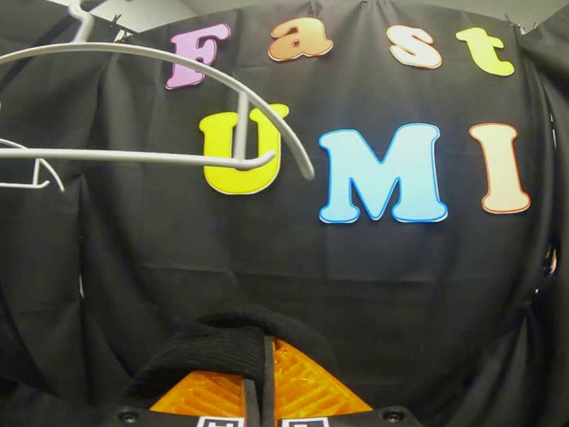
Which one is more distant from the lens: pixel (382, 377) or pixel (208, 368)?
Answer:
Pixel (382, 377)
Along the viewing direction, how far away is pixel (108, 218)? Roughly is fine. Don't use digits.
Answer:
Nine hundred four millimetres
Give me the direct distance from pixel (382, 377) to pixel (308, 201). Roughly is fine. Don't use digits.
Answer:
Six hundred thirty-eight millimetres
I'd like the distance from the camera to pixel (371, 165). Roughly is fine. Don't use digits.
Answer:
Seven hundred sixty-five millimetres
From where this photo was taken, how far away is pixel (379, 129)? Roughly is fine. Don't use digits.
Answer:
Seven hundred sixty-four millimetres
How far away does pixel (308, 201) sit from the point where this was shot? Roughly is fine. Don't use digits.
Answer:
Eight hundred eleven millimetres
